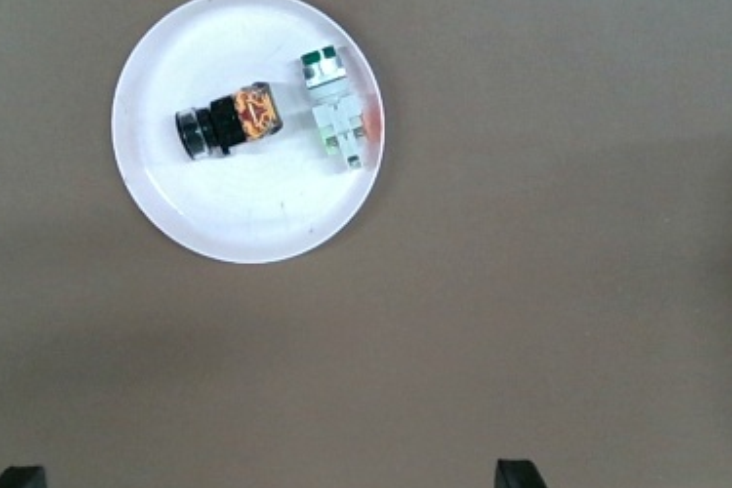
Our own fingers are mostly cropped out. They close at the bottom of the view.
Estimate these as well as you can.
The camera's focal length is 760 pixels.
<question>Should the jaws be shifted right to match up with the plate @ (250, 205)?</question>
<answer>nope</answer>
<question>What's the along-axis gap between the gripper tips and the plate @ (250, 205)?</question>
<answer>0.376 metres</answer>
